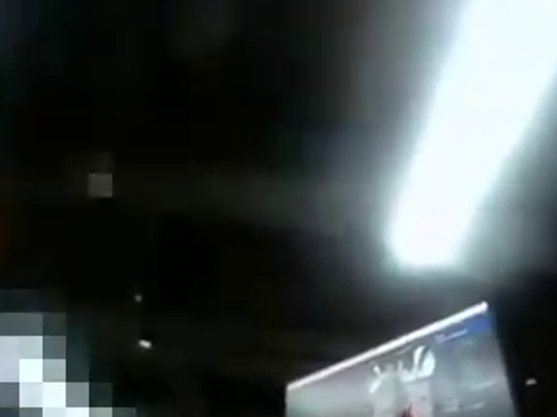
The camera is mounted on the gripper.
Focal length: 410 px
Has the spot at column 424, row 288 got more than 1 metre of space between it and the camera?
yes
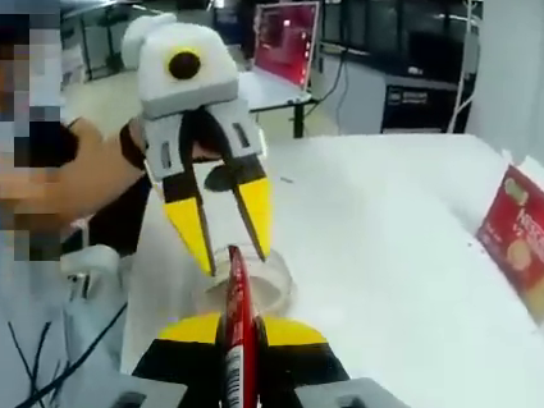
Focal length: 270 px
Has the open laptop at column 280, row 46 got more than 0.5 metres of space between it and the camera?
yes
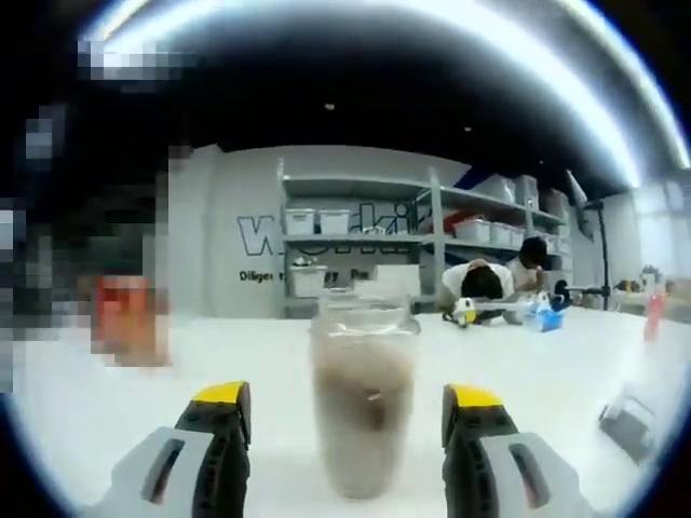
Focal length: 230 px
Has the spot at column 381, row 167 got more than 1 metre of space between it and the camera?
yes
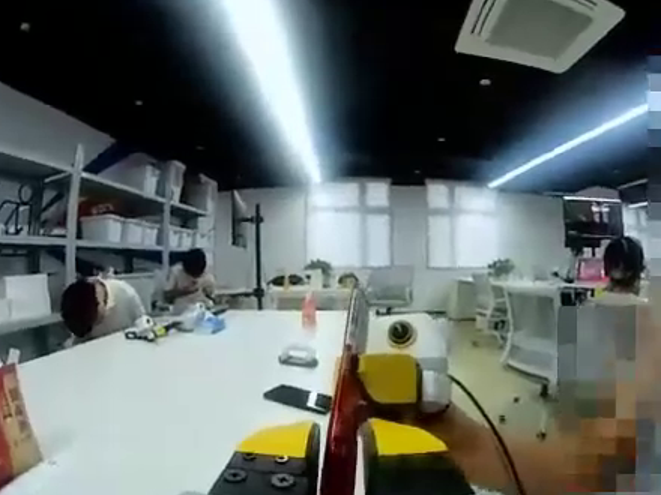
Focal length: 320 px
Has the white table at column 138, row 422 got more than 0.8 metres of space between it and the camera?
no
